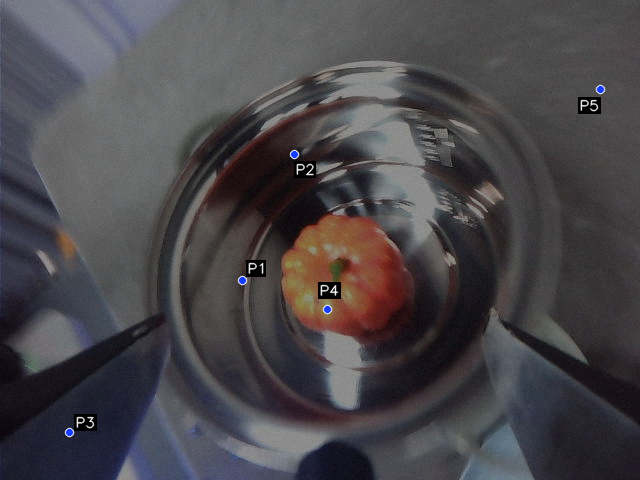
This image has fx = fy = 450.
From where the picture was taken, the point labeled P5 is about 37 centimeters away.
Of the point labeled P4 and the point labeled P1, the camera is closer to the point labeled P4.
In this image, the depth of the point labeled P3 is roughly 8 centimeters.
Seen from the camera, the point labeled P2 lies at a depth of 34 centimeters.
